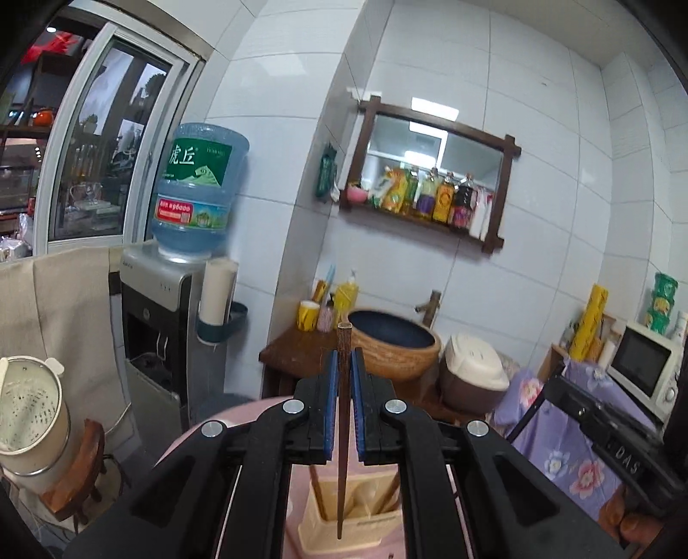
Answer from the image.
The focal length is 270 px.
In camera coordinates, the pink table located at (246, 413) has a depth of 53 cm.
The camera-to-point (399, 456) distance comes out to 6 cm.
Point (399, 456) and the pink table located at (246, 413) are 58 cm apart.
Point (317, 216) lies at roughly 102 cm from the camera.
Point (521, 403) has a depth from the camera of 67 cm.
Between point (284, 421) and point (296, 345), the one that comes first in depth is point (284, 421).
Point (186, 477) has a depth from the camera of 5 cm.
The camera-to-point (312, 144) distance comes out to 74 cm.
